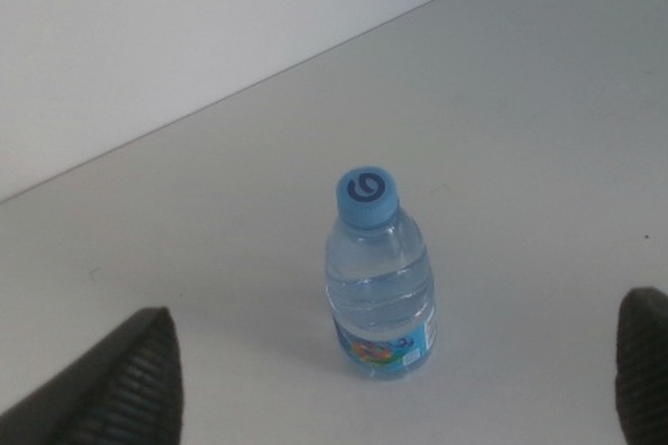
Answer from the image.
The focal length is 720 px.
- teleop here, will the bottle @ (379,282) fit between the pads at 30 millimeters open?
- no
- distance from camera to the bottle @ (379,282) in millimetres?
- around 394 millimeters
